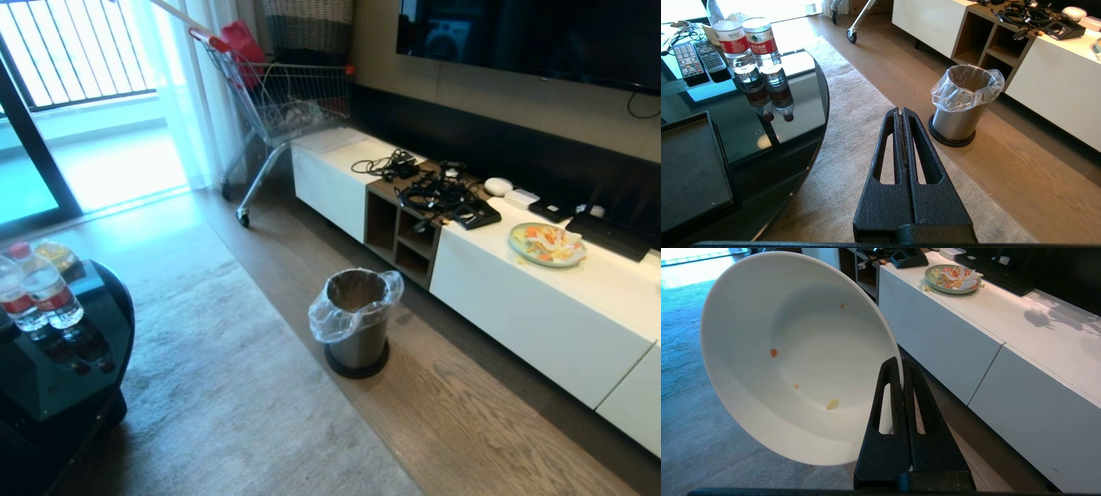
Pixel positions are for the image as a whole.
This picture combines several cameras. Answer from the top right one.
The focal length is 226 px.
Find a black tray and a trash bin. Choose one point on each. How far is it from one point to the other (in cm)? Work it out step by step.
Black tray: pixel (688, 168), depth ≈ 40.4 cm
Trash bin: pixel (960, 103), depth ≈ 82.3 cm
Difference in the image plane ≈ 66.0 cm
Depth difference = 82.3 - 40.4 = 41.9 cm
Straight-line distance = √(difference in the image plane² + depth difference²) = √(66.0² + 41.9²) = 78.2 cm
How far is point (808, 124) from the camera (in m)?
0.488
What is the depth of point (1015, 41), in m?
1.182
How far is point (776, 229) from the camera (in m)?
0.762
